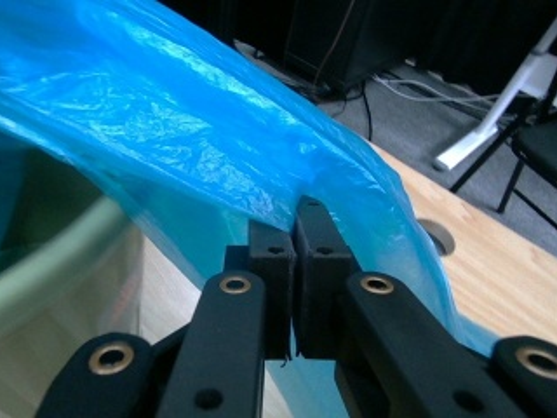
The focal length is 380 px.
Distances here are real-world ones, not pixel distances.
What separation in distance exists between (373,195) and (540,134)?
1042 mm

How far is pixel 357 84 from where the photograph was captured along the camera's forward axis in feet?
6.260

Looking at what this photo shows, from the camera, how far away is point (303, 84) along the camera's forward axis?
1.732 metres

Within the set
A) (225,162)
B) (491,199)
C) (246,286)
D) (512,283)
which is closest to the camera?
(246,286)

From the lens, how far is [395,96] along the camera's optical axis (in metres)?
1.900

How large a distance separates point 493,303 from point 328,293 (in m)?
0.346

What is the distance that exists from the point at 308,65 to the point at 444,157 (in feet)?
2.254

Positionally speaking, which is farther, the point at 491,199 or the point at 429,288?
the point at 491,199

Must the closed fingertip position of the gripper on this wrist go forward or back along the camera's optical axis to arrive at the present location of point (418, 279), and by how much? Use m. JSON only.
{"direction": "forward", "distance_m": 0.024}

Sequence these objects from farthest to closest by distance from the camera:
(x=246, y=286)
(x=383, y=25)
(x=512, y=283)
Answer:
(x=383, y=25), (x=512, y=283), (x=246, y=286)

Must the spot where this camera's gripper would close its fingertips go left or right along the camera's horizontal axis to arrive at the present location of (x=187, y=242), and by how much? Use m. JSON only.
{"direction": "left", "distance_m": 0.027}

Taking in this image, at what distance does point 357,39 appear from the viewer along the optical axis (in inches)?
60.57

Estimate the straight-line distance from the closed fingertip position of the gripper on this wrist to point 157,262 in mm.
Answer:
235

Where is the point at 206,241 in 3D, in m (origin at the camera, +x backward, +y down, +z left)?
(-0.116, 0.010, 0.022)

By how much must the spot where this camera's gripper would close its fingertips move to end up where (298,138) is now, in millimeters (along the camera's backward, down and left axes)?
(-11, -29, -8)

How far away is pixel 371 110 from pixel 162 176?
1.788m

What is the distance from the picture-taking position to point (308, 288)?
0.255 feet

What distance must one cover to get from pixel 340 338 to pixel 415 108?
1.953 meters

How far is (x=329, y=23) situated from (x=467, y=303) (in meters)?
1.443

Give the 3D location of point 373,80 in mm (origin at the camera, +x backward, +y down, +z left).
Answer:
(-1974, -653, -478)

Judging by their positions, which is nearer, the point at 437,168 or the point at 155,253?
the point at 155,253

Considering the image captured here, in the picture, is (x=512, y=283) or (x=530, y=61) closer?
(x=512, y=283)

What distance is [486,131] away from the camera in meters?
1.717

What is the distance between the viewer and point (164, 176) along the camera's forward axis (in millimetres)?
102

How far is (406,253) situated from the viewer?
0.133 meters

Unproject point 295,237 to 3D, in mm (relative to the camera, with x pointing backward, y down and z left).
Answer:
(-95, 7, -4)

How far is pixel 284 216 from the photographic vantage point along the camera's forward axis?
100 mm
